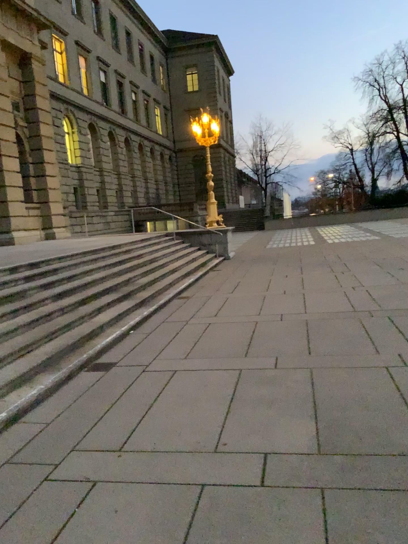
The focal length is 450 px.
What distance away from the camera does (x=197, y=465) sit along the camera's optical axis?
3115 millimetres

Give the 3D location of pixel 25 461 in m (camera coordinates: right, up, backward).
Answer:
(-1.32, -1.46, -3.37)

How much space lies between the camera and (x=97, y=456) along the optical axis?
11.0 ft

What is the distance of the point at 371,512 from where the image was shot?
2.49 m

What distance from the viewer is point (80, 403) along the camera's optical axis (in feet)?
14.2

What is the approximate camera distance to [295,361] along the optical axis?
16.1 feet

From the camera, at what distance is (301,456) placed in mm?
3100

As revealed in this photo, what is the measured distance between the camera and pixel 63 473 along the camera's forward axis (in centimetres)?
315

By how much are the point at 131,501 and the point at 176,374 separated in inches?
84.2

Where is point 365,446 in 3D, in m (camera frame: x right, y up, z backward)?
(1.13, -1.26, -3.15)

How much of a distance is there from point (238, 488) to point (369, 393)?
172 cm

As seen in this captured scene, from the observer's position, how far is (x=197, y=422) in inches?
147

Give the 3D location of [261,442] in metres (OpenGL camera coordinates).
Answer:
(0.43, -1.30, -3.35)

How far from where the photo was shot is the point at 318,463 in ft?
9.85
